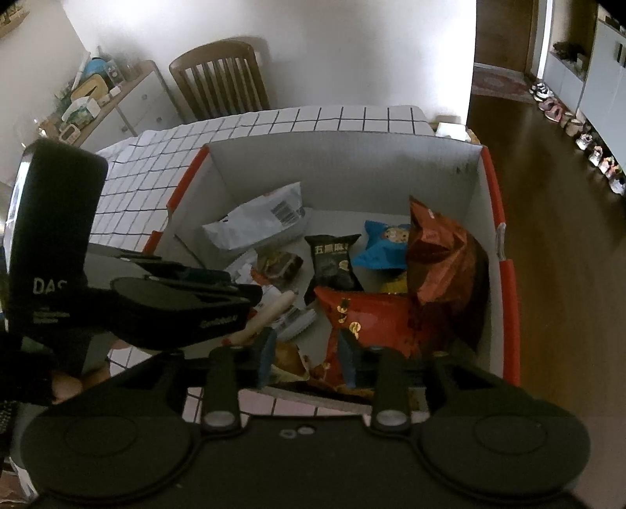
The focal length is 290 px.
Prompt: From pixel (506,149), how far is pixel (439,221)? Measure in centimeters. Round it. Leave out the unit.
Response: 169

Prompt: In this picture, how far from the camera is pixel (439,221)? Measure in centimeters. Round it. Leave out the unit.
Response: 19

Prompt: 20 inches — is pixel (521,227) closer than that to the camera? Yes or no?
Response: No

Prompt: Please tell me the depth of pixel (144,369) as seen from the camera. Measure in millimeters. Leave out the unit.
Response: 76

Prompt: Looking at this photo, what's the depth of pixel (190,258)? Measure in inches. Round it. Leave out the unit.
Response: 11

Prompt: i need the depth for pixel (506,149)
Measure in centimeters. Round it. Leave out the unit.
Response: 131

